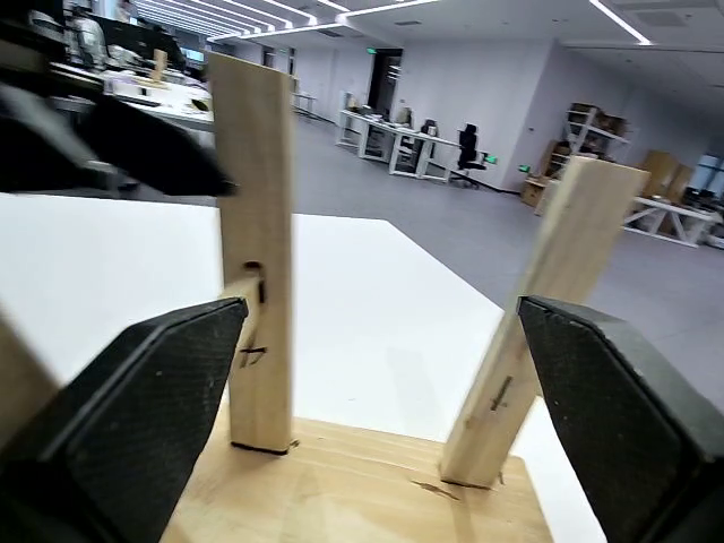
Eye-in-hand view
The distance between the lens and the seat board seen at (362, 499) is 205 mm.
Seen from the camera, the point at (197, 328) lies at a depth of 76 mm.
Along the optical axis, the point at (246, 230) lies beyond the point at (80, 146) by 63 mm.
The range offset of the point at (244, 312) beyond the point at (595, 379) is 36 mm.
